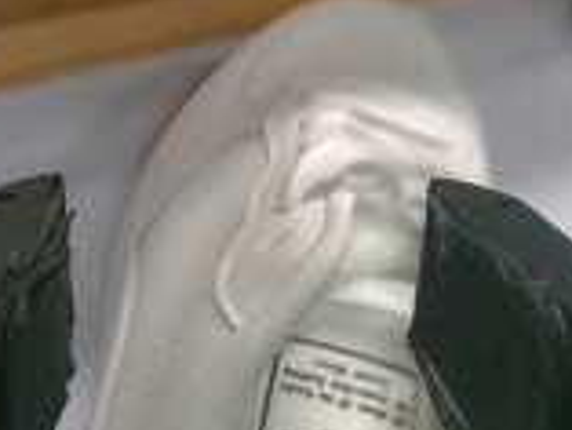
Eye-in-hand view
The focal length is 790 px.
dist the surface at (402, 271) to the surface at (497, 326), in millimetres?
88 millimetres

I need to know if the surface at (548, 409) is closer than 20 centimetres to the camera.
yes

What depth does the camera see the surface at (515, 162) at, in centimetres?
34.3 centimetres

